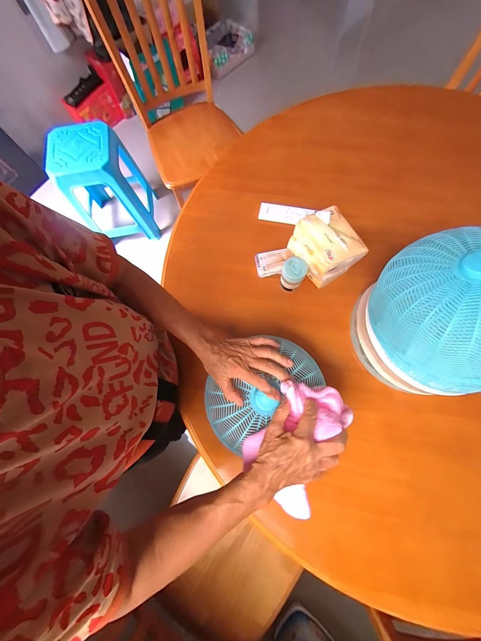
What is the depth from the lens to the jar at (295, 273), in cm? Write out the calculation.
Edge pixels: (292, 256), (292, 291)
Actual size across the view ≈ 7.5 cm
Apparent size = 291 - 256 = 35 px
Focal length ≈ 240 px
Depth = focal length * actual size / apparent size = 240 * 7.5 / 35 = 51.4 cm
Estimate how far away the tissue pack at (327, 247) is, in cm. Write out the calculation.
Edge pixels: (305, 216), (345, 272)
Actual size across the view ≈ 14.8 cm
Apparent size = sqrt((345 - 305)^2 + (272 - 216)^2) = 69 px
Depth = focal length * actual size / apparent size = 240 * 14.8 / 69 = 51.5 cm
